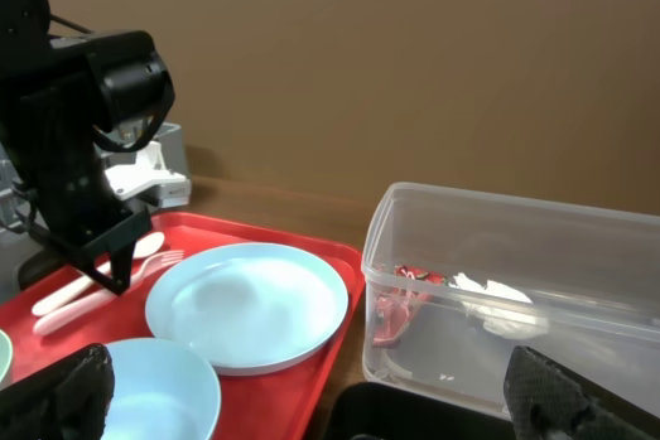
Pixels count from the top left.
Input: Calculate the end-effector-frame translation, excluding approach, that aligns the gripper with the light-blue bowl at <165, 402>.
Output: 10.1cm to the left / 16.7cm down
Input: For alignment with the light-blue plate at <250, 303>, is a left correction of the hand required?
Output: Yes
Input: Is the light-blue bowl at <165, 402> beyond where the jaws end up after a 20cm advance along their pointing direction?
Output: No
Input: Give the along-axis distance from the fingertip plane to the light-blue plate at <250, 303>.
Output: Roughly 25.3cm
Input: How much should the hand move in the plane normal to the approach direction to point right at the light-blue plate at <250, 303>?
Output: 5.9cm to the left / 17.2cm down
